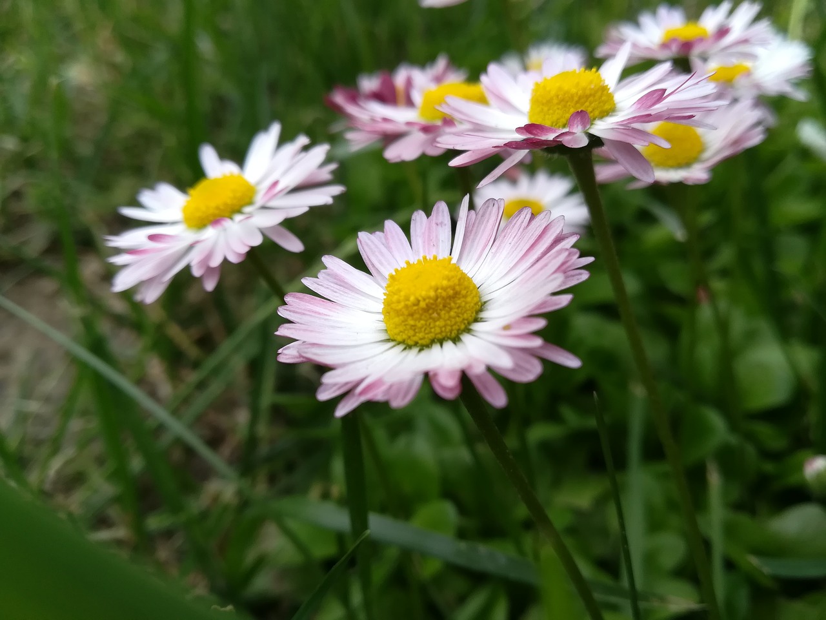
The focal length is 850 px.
Operator: the green grass blade @ 448,549 vs point 425,476, which is further away
Robot: I think point 425,476.
Operator: How far away from the viewer does the yellow disc floret @ 430,301 sit? Measure in cm.
Robot: 8.1 centimetres or so.
Operator: what depth is the pink flower @ 435,309 at
Measure in cm.
Robot: Estimated at 8.1 centimetres.
Operator: Estimate the camera's range to point 598,105. Measure in cm.
Robot: Point 598,105 sits about 9.2 centimetres away.
Operator: depth of point 214,250
Measure in cm.
Robot: Close to 10.1 centimetres.
